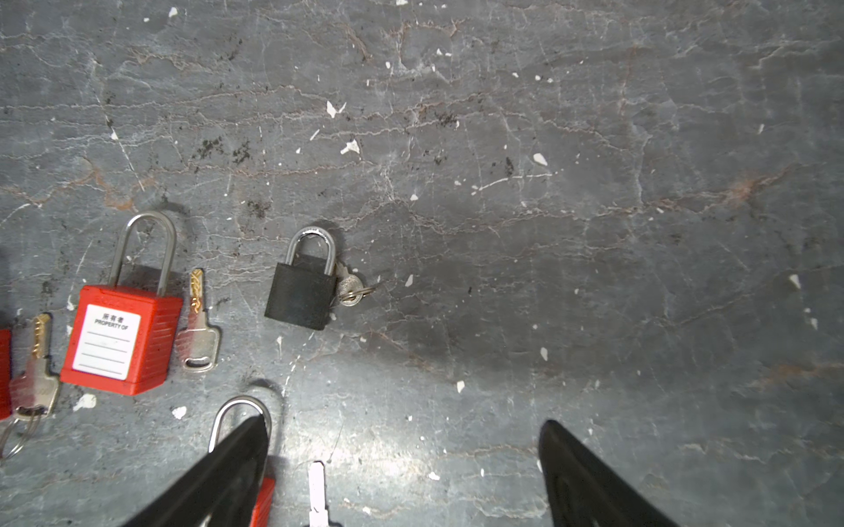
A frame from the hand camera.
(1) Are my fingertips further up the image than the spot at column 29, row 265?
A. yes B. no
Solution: B.
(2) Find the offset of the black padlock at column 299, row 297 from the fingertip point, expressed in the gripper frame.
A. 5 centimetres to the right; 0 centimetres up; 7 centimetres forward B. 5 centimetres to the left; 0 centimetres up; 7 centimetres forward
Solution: B.
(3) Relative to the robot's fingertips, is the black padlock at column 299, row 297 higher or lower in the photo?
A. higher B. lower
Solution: A.
